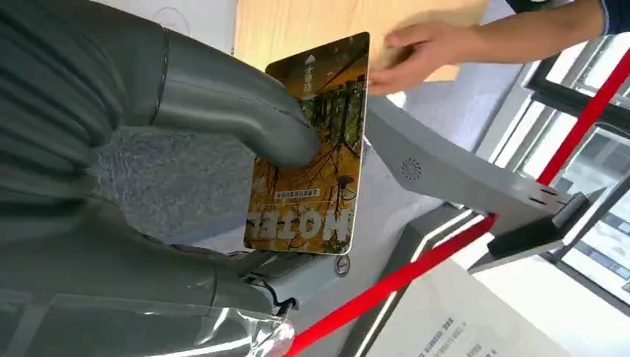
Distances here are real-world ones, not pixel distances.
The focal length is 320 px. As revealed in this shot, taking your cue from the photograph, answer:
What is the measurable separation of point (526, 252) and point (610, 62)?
156.00 inches

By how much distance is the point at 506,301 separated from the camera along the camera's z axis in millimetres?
2629

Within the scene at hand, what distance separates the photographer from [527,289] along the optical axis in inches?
109.87

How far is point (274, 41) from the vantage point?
314 millimetres

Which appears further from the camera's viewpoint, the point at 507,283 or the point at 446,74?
the point at 507,283

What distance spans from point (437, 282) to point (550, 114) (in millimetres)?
2523

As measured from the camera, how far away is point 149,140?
1.099m

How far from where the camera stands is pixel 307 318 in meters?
3.052

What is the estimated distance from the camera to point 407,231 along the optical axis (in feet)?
10.862

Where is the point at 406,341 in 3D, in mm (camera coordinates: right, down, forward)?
(1011, 1798, 3572)

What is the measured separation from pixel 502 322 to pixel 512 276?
45.9cm

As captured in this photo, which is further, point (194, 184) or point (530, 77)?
point (530, 77)

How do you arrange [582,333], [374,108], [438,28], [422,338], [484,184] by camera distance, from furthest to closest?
[422,338], [582,333], [374,108], [484,184], [438,28]

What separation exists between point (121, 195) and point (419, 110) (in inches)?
68.27

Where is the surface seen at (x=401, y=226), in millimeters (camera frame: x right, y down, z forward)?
(862, 457, 3225)

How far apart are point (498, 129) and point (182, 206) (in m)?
2.927

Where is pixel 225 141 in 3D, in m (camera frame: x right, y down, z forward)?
(-0.369, -0.161, 1.317)

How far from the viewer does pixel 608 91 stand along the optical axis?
107.7 cm

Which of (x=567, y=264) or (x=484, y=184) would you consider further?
(x=567, y=264)

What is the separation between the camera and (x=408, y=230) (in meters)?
3.297

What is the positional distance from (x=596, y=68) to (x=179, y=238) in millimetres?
4536

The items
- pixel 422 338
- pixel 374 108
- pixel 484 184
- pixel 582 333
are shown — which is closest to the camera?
pixel 484 184

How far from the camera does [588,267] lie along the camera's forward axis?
10.219 feet
